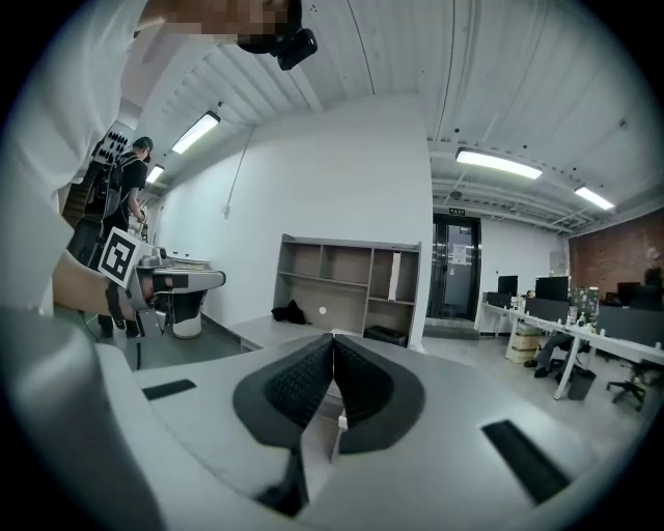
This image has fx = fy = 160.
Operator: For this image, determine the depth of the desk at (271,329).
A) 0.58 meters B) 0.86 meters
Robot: B
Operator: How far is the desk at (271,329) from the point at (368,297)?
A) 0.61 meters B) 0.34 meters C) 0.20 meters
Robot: A
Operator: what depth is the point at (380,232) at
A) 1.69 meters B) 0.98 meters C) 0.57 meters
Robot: B
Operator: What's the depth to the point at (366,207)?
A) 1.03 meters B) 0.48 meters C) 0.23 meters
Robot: A
